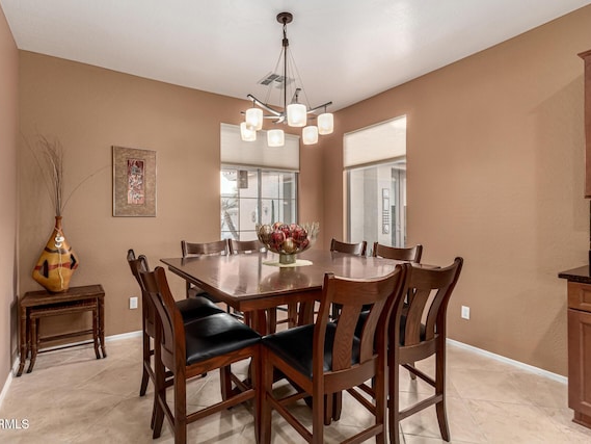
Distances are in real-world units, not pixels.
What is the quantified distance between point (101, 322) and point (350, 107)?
12.5 ft

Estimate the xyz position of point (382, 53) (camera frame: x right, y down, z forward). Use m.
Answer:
(0.80, -1.54, 3.10)

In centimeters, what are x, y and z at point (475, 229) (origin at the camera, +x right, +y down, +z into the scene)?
(166, 7, 315)

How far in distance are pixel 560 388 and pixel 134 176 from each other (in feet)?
13.5

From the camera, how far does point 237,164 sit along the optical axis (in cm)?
423

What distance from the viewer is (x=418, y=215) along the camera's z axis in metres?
3.66

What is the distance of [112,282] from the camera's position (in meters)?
3.40

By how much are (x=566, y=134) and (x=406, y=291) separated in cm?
202

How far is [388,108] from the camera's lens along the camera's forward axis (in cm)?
396

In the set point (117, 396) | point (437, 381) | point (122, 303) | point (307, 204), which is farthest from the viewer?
point (307, 204)

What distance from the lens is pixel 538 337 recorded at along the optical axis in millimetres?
2733

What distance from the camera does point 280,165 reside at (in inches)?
181

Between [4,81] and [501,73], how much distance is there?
395cm

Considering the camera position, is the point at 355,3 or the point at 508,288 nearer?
the point at 355,3

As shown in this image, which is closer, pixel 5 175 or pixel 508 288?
pixel 5 175

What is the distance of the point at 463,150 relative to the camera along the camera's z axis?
3.23 metres

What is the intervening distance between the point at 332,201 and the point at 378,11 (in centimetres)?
265

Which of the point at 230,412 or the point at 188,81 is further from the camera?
the point at 188,81

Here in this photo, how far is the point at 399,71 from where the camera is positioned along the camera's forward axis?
3.48 meters

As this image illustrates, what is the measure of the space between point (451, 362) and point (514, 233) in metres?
1.22

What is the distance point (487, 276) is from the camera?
3.06m

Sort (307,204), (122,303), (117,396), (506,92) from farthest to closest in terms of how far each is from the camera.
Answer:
(307,204) → (122,303) → (506,92) → (117,396)

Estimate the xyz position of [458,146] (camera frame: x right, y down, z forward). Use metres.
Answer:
(1.56, -0.73, 3.27)
